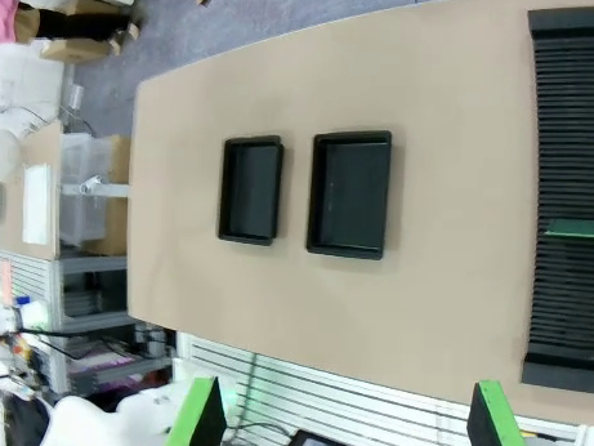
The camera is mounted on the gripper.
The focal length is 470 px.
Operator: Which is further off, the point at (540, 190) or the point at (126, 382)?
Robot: The point at (126, 382)
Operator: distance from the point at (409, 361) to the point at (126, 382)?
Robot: Approx. 214.2cm
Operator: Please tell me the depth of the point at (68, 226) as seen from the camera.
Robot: Approx. 201.6cm
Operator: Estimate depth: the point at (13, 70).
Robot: Approx. 294.5cm
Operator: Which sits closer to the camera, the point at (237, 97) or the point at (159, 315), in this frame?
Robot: The point at (237, 97)
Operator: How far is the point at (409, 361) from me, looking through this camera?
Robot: Approx. 65.1cm
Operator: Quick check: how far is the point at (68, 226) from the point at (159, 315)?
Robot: Approx. 126.1cm
